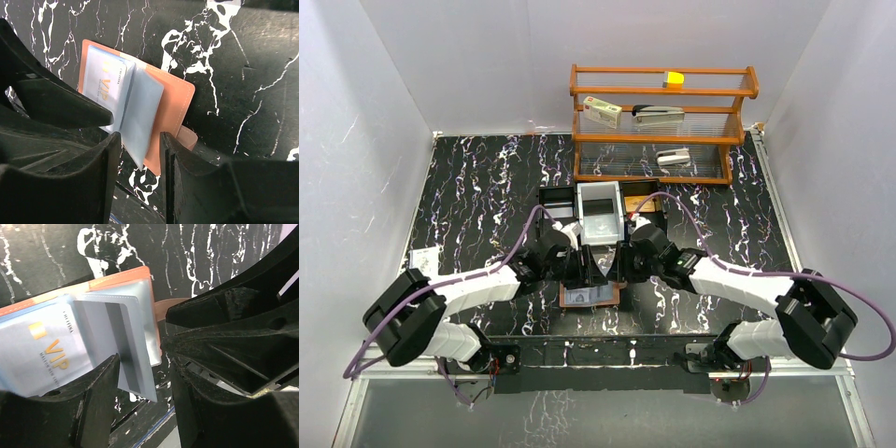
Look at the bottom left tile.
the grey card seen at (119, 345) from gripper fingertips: 1.0 inches
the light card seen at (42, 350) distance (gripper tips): 3.0 inches
